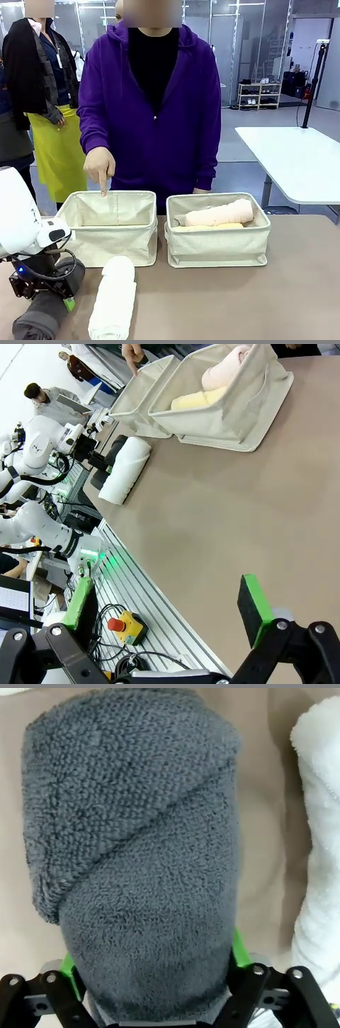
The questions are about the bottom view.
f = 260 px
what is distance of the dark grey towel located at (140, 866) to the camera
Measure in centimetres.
7.8 cm
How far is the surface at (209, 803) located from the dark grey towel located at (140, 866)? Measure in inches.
1.1 in
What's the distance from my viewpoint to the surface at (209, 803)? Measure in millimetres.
79 mm
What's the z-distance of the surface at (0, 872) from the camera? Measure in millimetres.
131 mm
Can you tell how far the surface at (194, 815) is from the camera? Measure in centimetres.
7.8 cm
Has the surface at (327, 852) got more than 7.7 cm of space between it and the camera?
yes
